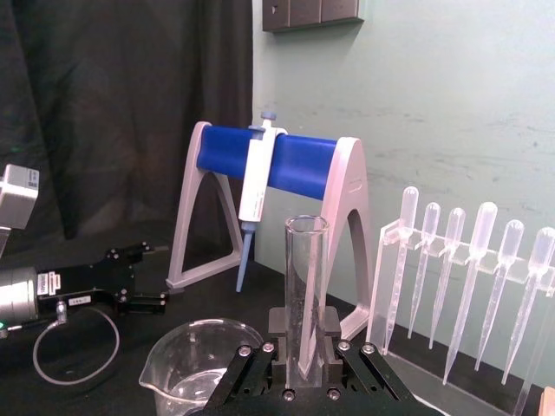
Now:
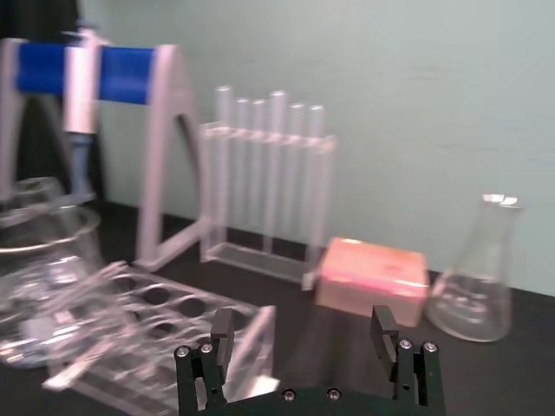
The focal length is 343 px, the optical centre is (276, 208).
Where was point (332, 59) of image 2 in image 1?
[529, 121]
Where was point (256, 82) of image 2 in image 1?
[423, 145]
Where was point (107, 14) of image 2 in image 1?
[274, 78]
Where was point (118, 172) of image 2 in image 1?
[267, 221]
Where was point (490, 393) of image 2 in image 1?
out of view
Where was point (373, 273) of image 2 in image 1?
out of view
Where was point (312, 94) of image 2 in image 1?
[495, 161]
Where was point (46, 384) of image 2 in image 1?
out of view
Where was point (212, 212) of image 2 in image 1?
[379, 319]
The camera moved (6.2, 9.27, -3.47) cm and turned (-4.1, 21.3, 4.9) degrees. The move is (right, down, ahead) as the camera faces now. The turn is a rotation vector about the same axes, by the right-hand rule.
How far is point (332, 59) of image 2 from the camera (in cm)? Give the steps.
In image 1: (529, 121)
Lens distortion: small
Without the rotation = (529, 121) rotated by (4.1, -21.3, -4.9) degrees = (364, 98)
Shift in y = 98 - 59 = 39 px
Pixels from centre = 98 - 208 = -110 px
Depth = (focal length · move down - pixels from centre · move ahead) / shift = (343 · 9.27 - (-110) · (-3.47)) / 39 = (3179.61 - 381.7) / 39 = 2797.91 / 39 = 71.7 cm
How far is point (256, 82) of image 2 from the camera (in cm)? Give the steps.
In image 1: (423, 145)
Lens distortion: small
Without the rotation = (423, 145) rotated by (4.1, -21.3, -4.9) degrees = (282, 119)
Shift in y = 119 - 82 = 37 px
Pixels from centre = 119 - 208 = -89 px
Depth = (focal length · move down - pixels from centre · move ahead) / shift = (343 · 9.27 - (-89) · (-3.47)) / 37 = (3179.61 - 308.83) / 37 = 2870.78 / 37 = 77.6 cm
